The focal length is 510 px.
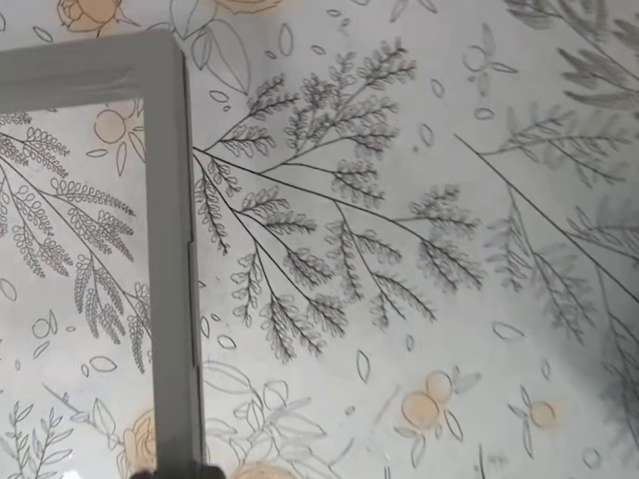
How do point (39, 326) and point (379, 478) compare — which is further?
point (379, 478)

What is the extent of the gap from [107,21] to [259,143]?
0.209 ft

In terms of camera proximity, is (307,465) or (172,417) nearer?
(172,417)

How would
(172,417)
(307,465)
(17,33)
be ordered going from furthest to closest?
(307,465)
(17,33)
(172,417)

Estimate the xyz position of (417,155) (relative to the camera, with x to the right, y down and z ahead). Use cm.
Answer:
(3.0, -2.7, 18.6)

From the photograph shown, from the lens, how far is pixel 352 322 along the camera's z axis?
7.22 inches

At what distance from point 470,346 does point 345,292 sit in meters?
0.045

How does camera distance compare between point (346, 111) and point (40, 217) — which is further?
point (346, 111)

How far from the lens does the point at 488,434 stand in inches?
7.85

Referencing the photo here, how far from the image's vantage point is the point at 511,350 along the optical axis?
0.200 meters

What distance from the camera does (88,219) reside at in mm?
155

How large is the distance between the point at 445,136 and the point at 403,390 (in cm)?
8.1

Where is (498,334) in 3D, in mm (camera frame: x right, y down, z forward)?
(56, 29, 198)

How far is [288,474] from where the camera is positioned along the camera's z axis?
18.0cm

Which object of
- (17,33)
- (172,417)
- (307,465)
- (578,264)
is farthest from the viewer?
(578,264)

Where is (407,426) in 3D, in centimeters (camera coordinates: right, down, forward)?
(2.6, 5.8, 19.1)

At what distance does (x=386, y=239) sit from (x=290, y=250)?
0.032m

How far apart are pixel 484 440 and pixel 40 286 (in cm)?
15.6

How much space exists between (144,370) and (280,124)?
0.090m

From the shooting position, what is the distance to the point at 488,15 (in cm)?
19.0

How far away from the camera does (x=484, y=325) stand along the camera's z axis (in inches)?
7.74

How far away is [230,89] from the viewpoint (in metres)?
0.166

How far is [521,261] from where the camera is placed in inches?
7.83
